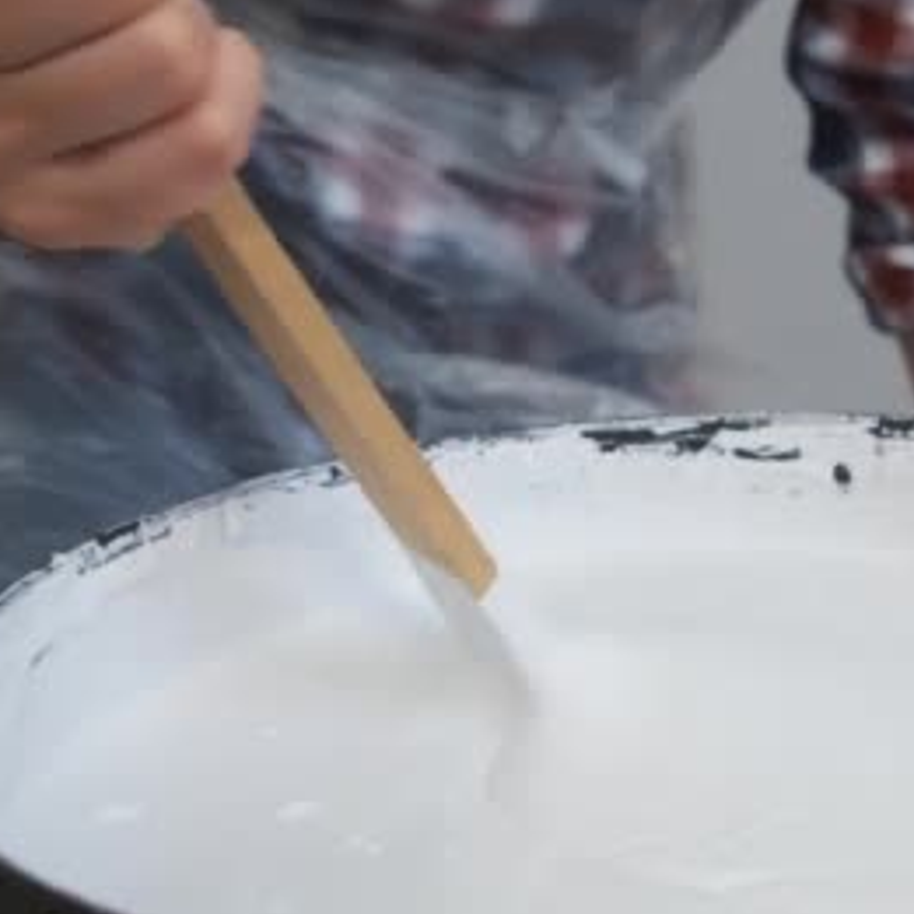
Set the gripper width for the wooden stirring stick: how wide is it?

15 millimeters

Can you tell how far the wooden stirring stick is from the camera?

660 millimeters

